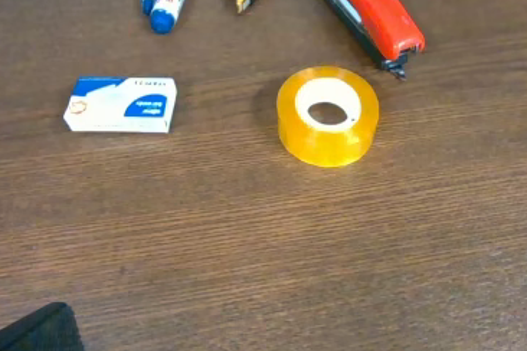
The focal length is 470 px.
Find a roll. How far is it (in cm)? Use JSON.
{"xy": [327, 144], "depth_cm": 23.5}
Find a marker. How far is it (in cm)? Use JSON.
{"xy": [170, 2], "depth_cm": 29.3}
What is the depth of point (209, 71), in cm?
28.1
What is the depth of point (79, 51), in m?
0.287
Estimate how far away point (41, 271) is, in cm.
20.7
